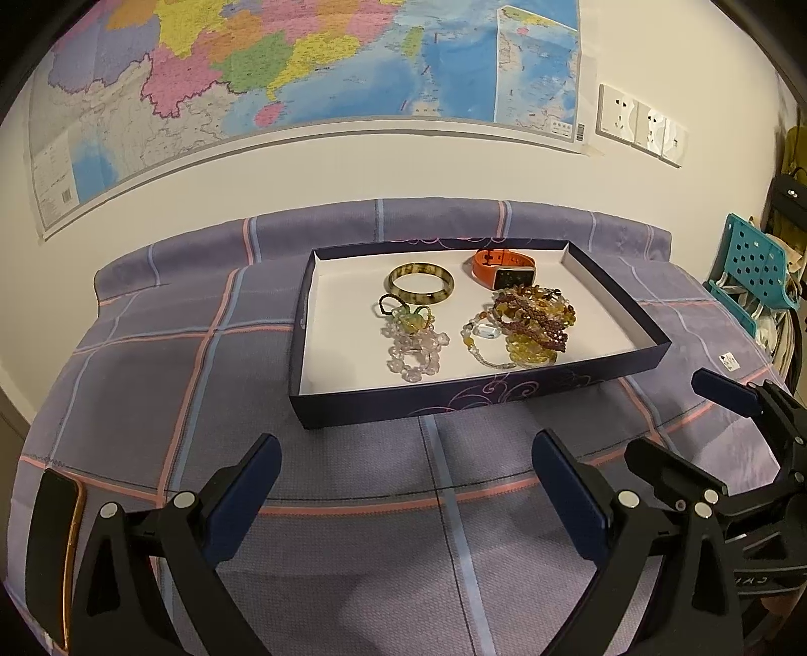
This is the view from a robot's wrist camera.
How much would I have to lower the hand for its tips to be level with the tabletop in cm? 4.4 centimetres.
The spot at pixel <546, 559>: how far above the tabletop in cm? 0.0 centimetres.
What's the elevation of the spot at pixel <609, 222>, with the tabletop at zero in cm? 3.2 centimetres.
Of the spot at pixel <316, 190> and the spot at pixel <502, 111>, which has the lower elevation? The spot at pixel <316, 190>.
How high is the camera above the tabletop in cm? 16.1 centimetres.
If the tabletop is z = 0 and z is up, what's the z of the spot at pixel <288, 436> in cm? 0.0 centimetres.
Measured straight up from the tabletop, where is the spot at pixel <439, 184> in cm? 5.8 centimetres.
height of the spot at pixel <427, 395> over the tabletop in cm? 2.0 centimetres.
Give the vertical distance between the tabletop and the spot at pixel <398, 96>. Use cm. 17.9 centimetres.
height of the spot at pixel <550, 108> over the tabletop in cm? 19.1 centimetres.
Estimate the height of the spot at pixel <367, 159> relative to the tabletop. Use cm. 9.5 centimetres.
